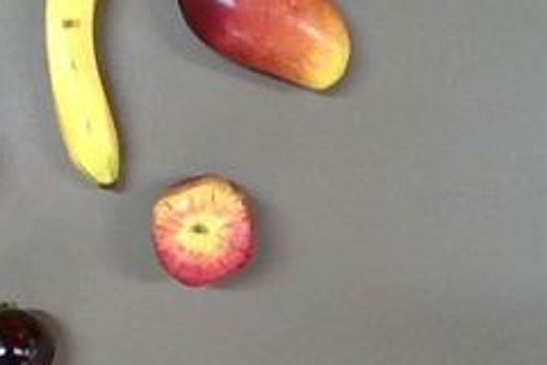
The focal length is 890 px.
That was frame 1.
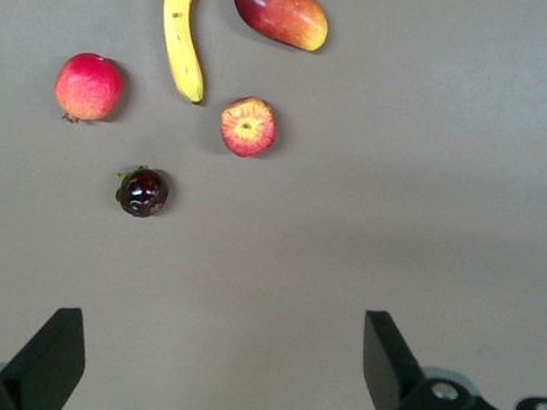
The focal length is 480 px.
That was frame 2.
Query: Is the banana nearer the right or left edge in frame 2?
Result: Left
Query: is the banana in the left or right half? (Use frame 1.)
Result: Left
